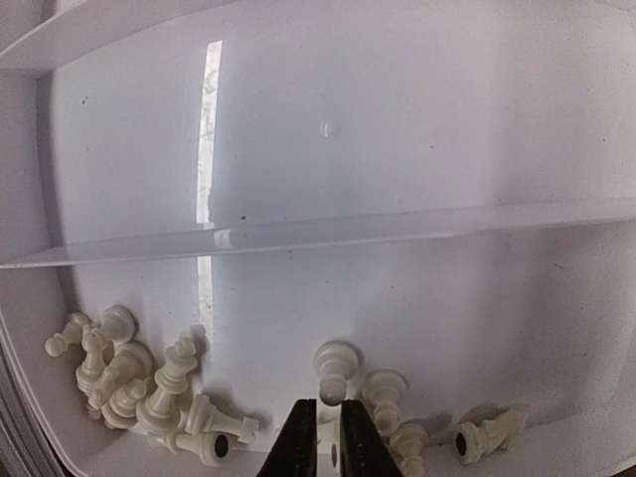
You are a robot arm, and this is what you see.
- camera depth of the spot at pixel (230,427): 11.5 cm
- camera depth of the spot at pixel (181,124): 10.2 cm
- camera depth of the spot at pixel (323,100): 9.7 cm
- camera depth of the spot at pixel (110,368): 10.3 cm
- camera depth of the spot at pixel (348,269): 10.7 cm
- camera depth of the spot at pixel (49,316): 11.0 cm
